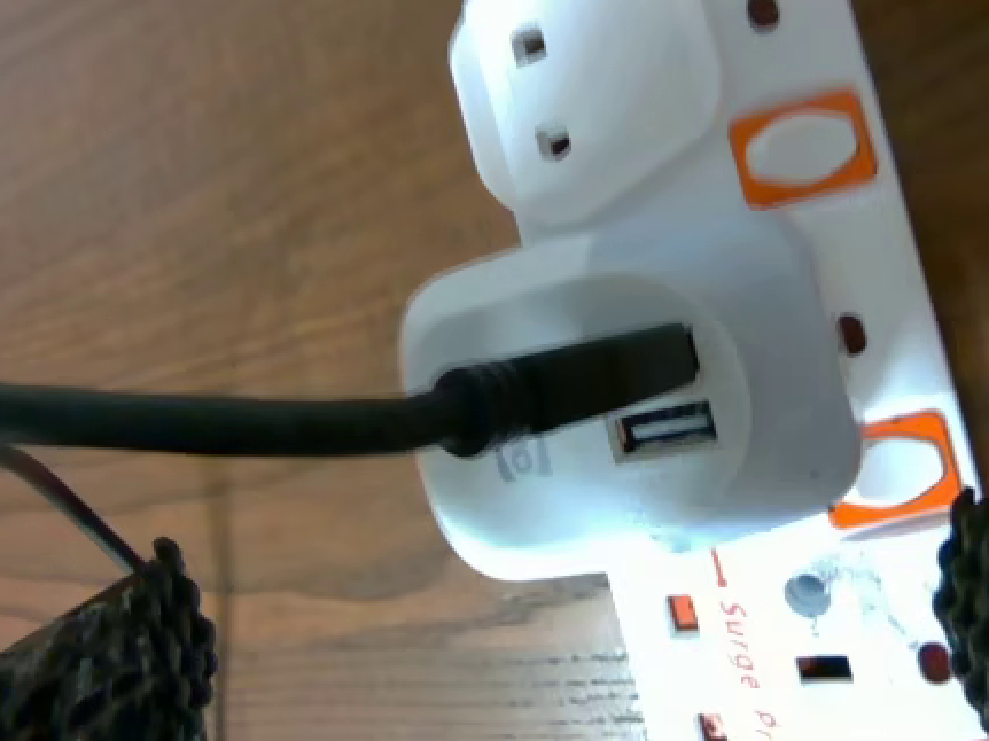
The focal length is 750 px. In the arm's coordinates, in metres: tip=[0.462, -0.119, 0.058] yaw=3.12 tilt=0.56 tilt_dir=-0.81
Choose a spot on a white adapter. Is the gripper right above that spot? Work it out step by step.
White adapter: at (719, 459)
Going straight down, the gripper lands at: (580, 568)
Gap right in the picture ≈ 0.020 m
Gap up in the picture ≈ 0.018 m
Picture right, in the arm's axes = (cos(yaw), sin(yaw)) = (cos(3.12), sin(3.12)) = (-1.000, 0.022)
Picture up, in the arm's axes = (-sin(yaw), cos(yaw)) = (-0.022, -1.000)
Move = gap right × picture right + gap up × picture up = 0.020 × (-1.000, 0.022) + 0.018 × (-0.022, -1.000) = (-0.020, -0.018) m
Goal = tip + move = (0.462, -0.119) + (-0.020, -0.018) = (0.442, -0.137) m
Length of the move = √((-0.020)² + (-0.018)²) = 0.027 m
Lined up (within 0.02 m)? 0.027 ≥ 0.02, so no
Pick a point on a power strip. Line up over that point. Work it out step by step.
Power strip: at (707, 86)
Going straight down, the gripper lands at: (580, 568)
Gap right in the picture ≈ 0.011 m
Gap up in the picture ≈ 0.073 m
Picture right, in the arm's axes = (cos(yaw), sin(yaw)) = (cos(3.12), sin(3.12)) = (-1.000, 0.022)
Picture up, in the arm's axes = (-sin(yaw), cos(yaw)) = (-0.022, -1.000)
Move = gap right × picture right + gap up × picture up = 0.011 × (-1.000, 0.022) + 0.073 × (-0.022, -1.000) = (-0.013, -0.073) m
Goal = tip + move = (0.462, -0.119) + (-0.013, -0.073) = (0.449, -0.192) m
Length of the move = √((-0.013)² + (-0.073)²) = 0.074 m
Already lined up (within 0.02 m)? 0.074 ≥ 0.02, so no
